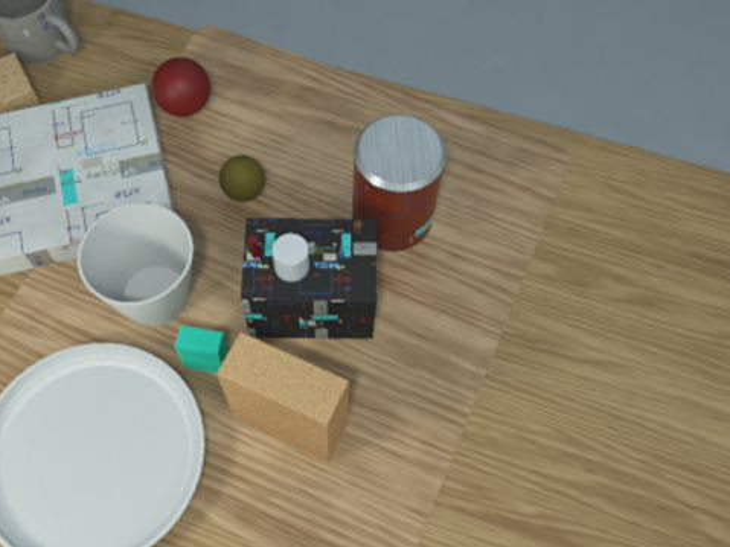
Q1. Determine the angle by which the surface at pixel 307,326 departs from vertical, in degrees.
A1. 0 deg

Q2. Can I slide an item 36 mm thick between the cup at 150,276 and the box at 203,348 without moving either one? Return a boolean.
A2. False

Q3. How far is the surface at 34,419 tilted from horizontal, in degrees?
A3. 0 deg

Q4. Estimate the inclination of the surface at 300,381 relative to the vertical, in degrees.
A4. 90 deg

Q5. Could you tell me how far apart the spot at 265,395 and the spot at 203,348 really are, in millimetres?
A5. 102 mm

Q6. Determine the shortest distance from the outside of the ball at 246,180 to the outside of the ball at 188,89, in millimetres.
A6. 69 mm

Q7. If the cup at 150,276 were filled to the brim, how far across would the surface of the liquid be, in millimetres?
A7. 87 mm

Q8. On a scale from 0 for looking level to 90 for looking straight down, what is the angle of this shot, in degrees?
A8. 64 deg

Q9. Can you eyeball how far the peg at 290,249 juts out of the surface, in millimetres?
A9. 28 mm

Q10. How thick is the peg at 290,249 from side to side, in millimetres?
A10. 27 mm

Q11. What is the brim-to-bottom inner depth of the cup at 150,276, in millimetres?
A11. 79 mm

